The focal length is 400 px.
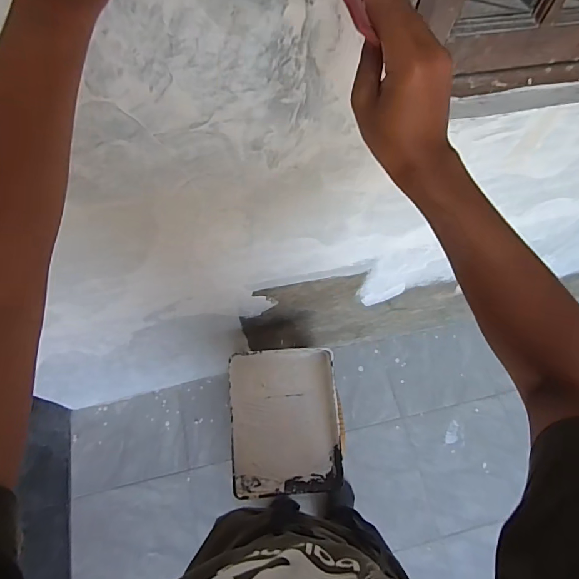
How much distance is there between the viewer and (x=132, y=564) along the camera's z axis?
1.271m

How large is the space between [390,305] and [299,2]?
0.986 metres

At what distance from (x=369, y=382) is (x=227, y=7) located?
139.0cm

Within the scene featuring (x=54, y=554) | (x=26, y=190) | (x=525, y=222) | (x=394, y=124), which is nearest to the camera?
(x=26, y=190)

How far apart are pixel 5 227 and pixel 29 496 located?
5.273 ft

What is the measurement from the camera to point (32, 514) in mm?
1412

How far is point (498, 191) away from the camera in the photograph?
75.7 centimetres

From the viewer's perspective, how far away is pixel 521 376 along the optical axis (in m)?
0.349

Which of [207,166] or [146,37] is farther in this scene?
[207,166]

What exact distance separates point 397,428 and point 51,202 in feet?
4.747

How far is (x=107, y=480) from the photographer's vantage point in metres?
1.359

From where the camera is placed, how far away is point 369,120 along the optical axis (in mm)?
312

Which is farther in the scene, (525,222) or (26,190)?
(525,222)

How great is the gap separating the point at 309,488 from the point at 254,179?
0.774 m

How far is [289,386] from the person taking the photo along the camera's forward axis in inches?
42.99

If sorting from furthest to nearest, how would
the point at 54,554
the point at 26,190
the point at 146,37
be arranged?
the point at 54,554 > the point at 146,37 > the point at 26,190

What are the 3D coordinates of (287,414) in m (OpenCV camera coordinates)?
(-0.005, 0.332, 1.072)

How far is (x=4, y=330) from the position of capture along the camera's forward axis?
23.5 centimetres

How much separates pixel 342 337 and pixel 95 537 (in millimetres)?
1029

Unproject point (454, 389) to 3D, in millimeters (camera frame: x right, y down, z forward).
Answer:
(621, 376, 1504)

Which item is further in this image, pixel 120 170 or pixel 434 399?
pixel 434 399

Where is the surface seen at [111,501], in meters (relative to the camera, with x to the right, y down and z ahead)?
(-0.584, 0.696, 1.335)

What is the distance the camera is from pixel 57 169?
28.0 cm
